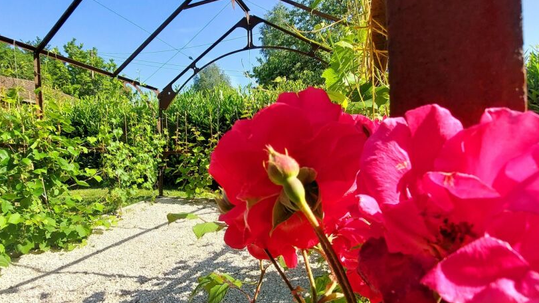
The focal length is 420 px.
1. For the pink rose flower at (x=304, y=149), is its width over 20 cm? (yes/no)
no
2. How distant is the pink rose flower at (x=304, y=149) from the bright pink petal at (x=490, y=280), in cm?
approximately 8.7 cm
